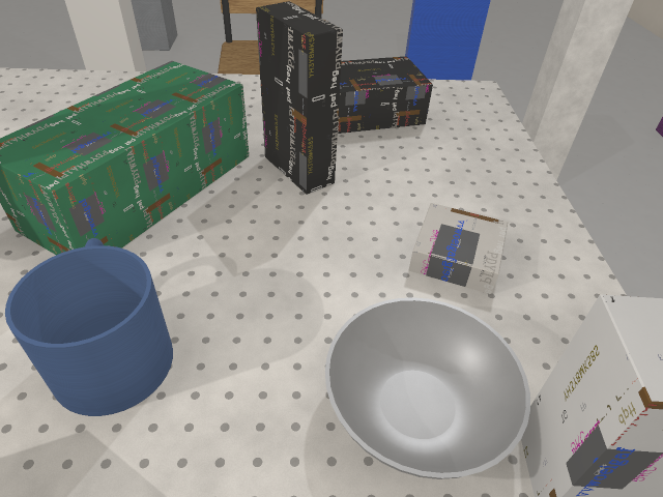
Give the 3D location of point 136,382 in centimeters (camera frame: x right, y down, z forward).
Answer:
(-13.8, 9.5, 35.0)

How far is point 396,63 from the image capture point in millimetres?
686

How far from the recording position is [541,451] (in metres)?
0.321

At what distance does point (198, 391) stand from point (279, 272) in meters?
0.137

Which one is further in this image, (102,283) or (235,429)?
(102,283)

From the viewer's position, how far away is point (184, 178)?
52.1 centimetres

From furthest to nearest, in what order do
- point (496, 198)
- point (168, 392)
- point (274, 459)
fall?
point (496, 198), point (168, 392), point (274, 459)

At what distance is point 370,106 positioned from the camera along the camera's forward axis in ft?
2.102

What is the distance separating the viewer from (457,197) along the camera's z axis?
1.853 feet

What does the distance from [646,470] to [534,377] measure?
5.31 inches

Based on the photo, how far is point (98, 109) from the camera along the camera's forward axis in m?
0.490

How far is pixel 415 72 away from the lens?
66.6 centimetres

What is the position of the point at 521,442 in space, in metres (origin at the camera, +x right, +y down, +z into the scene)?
(0.136, 0.139, 0.354)

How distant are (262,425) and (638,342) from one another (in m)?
0.244

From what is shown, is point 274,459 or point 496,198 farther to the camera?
point 496,198

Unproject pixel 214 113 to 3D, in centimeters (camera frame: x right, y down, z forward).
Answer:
(-12.3, -14.3, 52.3)

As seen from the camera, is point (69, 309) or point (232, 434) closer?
point (232, 434)

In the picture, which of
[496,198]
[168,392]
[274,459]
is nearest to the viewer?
[274,459]

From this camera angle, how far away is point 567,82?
1.853 metres

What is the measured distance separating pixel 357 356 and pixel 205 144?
0.950 ft

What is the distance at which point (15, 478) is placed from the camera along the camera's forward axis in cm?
32.2

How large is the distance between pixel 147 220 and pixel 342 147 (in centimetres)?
26.1

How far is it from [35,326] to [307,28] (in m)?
0.334
